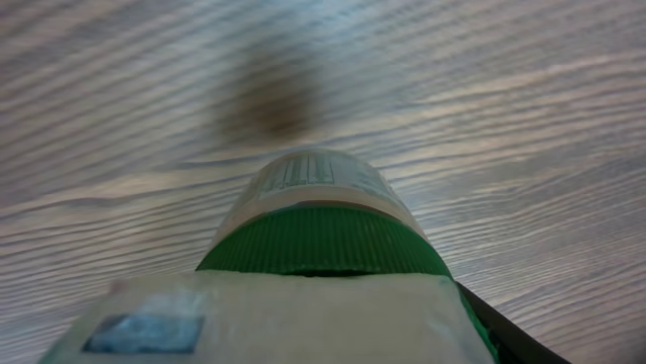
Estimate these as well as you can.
farther item, the spot at pixel (593, 220) vs the green-capped bottle near (318, 192) ... The spot at pixel (593, 220)
farther item, the spot at pixel (602, 291) vs the spot at pixel (324, 142) ... The spot at pixel (602, 291)
estimated depth of the spot at pixel (230, 150) ... 19.1 centimetres
the spot at pixel (18, 115) camera depth ... 17.3 centimetres
